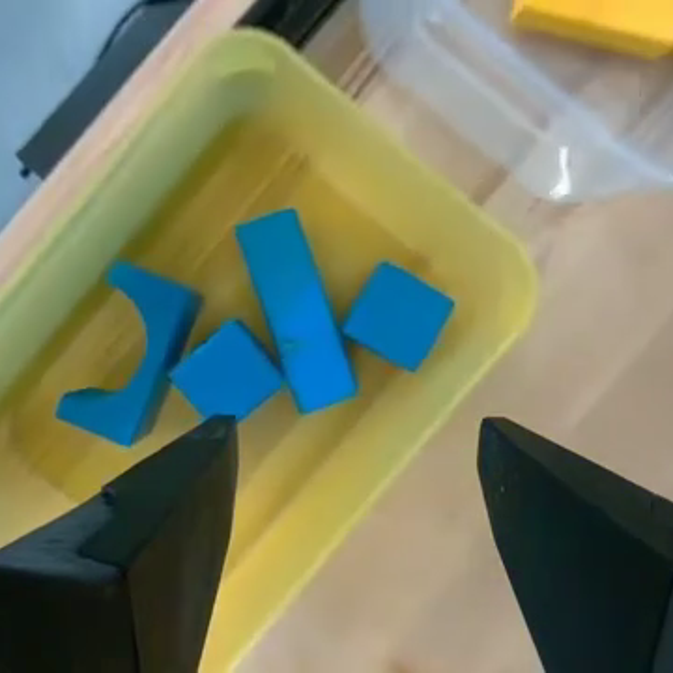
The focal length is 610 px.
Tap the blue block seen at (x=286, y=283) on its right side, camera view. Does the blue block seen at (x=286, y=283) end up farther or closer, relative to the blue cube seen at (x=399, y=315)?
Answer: farther
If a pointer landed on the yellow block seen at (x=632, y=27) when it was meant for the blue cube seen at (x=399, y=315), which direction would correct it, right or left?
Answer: left
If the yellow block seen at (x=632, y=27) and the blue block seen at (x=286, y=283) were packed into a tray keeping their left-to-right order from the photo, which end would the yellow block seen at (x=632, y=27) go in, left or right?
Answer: right
